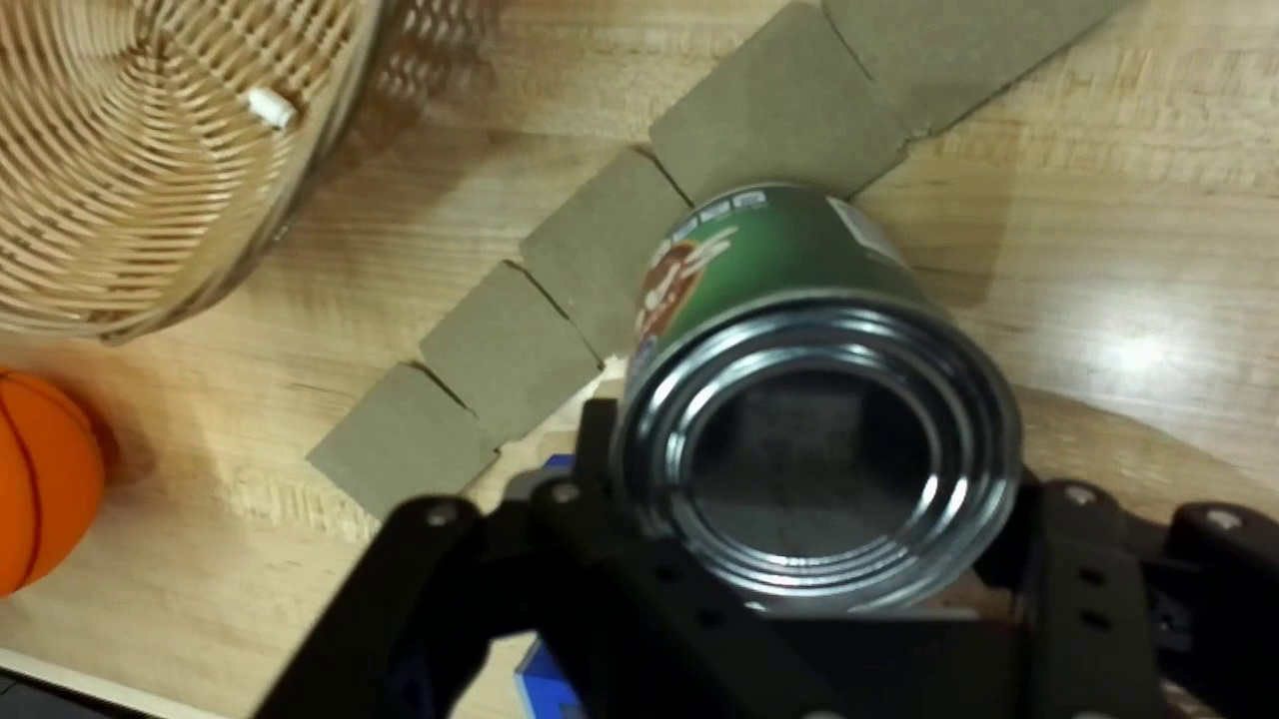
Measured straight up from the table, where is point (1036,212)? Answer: 0 millimetres
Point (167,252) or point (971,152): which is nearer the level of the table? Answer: Point (971,152)
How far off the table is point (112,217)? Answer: 24 millimetres
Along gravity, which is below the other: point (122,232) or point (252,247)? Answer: Point (122,232)
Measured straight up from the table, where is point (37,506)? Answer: 46 millimetres
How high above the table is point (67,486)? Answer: 34 millimetres
